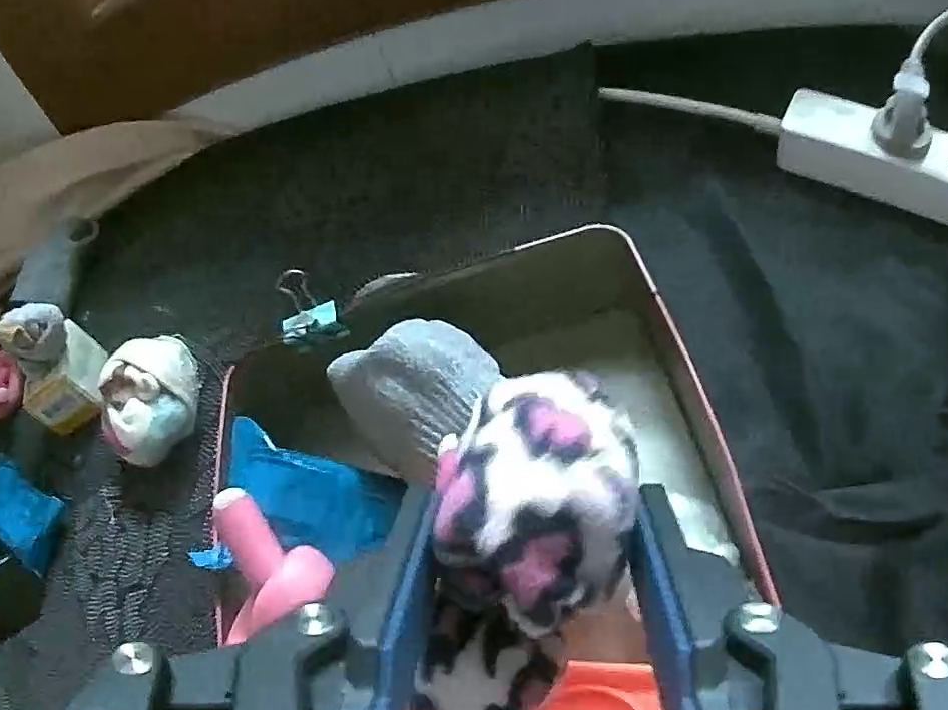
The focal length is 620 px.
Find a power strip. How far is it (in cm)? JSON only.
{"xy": [935, 172], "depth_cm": 25.3}
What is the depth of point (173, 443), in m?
0.278
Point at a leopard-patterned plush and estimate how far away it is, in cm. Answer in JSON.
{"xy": [535, 463], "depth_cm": 10.2}
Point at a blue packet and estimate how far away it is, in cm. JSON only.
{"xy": [305, 503], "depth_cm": 19.4}
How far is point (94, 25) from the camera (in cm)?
34.5
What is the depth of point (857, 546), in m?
0.201
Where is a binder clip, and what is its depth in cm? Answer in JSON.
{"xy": [310, 317], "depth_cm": 23.7}
